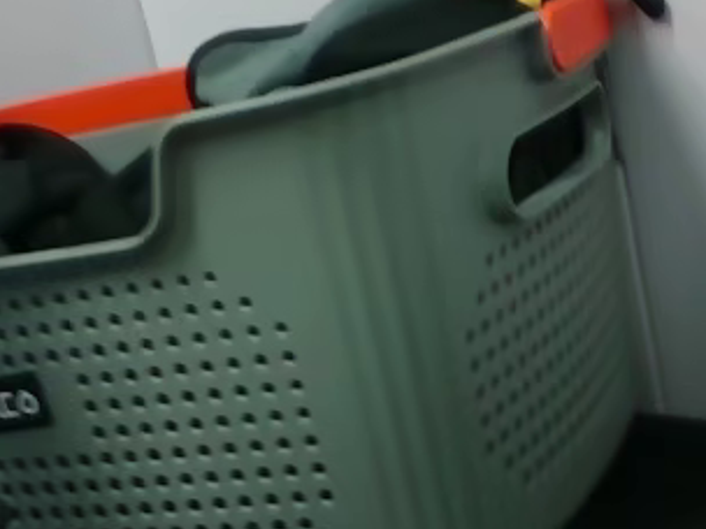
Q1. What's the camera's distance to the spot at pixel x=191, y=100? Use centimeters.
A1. 70.9 cm.

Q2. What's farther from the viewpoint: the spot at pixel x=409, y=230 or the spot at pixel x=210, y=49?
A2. The spot at pixel x=210, y=49.

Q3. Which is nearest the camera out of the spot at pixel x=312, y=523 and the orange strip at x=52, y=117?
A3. The spot at pixel x=312, y=523.

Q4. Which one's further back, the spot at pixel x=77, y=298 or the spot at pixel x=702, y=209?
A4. The spot at pixel x=702, y=209.

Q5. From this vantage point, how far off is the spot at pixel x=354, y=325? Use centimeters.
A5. 44.2 cm.

